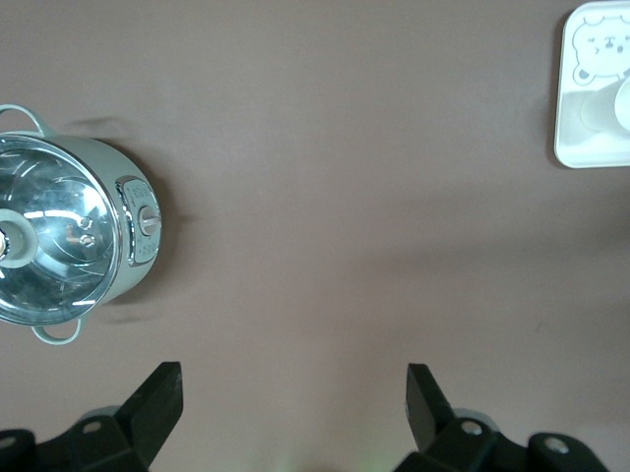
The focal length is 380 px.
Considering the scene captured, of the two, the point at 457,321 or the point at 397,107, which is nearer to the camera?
the point at 397,107

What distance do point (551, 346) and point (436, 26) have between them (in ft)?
1.746

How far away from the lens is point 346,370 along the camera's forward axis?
2.095 feet

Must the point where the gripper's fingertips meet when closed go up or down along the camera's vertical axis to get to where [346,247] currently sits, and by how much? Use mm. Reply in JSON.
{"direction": "up", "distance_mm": 51}

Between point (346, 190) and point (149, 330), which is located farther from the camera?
point (149, 330)

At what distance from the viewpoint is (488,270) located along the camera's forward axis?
60.0 cm

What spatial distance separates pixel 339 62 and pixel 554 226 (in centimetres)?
41.1

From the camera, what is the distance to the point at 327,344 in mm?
631

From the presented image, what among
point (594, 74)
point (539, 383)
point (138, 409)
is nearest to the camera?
point (138, 409)

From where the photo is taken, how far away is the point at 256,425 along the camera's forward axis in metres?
0.663

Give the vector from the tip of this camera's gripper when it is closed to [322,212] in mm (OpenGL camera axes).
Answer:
(17, 104, -426)

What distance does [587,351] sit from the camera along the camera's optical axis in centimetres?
62.2

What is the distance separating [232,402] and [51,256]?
367mm

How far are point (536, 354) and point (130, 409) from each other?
0.673m

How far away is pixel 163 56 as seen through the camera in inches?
21.69

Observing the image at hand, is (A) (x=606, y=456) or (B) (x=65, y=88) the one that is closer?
(B) (x=65, y=88)

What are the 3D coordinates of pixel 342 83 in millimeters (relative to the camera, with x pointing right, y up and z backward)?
(35, 229, -553)

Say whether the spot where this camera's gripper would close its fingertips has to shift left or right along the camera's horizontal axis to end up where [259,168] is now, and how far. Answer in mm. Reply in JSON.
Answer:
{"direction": "left", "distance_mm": 79}

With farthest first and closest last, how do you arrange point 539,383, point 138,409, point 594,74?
1. point 539,383
2. point 594,74
3. point 138,409

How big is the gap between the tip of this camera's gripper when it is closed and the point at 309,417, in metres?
0.550

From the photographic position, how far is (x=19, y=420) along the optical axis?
670 millimetres

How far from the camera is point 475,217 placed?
1.922 ft

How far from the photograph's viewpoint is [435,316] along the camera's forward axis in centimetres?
61.7

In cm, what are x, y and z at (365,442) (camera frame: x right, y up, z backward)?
(8.3, -35.4, -66.4)

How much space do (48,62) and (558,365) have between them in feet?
3.037

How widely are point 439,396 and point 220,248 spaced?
520 mm

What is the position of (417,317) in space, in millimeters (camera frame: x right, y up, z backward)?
(162, -125, -618)
